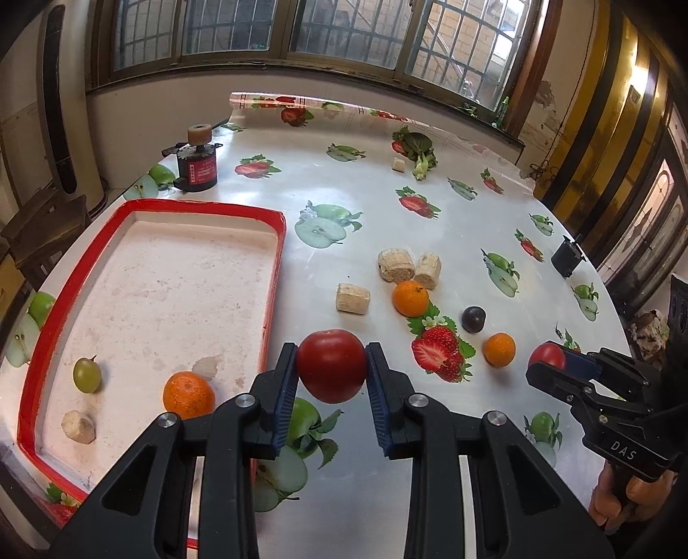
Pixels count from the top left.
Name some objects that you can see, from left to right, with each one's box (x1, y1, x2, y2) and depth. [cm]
orange fruit: [163, 371, 215, 420], 13.5 cm
small black bottle: [175, 124, 222, 192], 29.3 cm
beige root vegetable piece: [336, 283, 371, 314], 22.5 cm
beige root vegetable piece: [378, 248, 415, 283], 25.4 cm
orange fruit: [392, 280, 430, 317], 23.3 cm
beige root vegetable piece: [392, 157, 405, 173], 46.8 cm
beige root vegetable piece: [413, 252, 442, 290], 26.4 cm
dark purple grape: [461, 306, 486, 334], 24.0 cm
orange fruit: [482, 333, 516, 368], 21.5 cm

